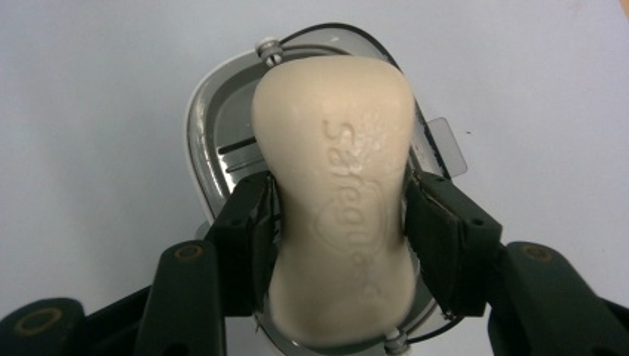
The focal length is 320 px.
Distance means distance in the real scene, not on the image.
Give an estimate of the distance between the spot at pixel (202,226) and the spot at pixel (487,195). Use a full sentence.
The Euclidean distance from the spot at pixel (202,226) to the spot at pixel (487,195) measures 156 millimeters.
The spot at pixel (546,54) and the spot at pixel (172,168): which is further from the camera? Use a full sentence.
Between the spot at pixel (546,54) and the spot at pixel (172,168), the object deeper in the scene is the spot at pixel (546,54).
In this photo, does the spot at pixel (516,221) lie less than 400 millimeters from the point the shot was taken from? Yes or no?
Yes.
The spot at pixel (514,31) to the spot at pixel (218,61), how far? Use a full sentence.
In the real scene, the spot at pixel (514,31) and the spot at pixel (218,61) are separated by 176 millimeters, point to point.
Please tell me the depth of the spot at pixel (218,61) as seen from the camera. Use a full sentence.
The spot at pixel (218,61) sits 172 millimeters from the camera.
Quick one: depth of the spot at pixel (487,195)? Use a full sentence.
Relative to the camera, the spot at pixel (487,195) sits at a depth of 183 millimeters.
Tell me how far into the scene the spot at pixel (514,31) sits, measured from the camera. Use a full sentence.
The spot at pixel (514,31) appears at a camera distance of 194 millimeters.
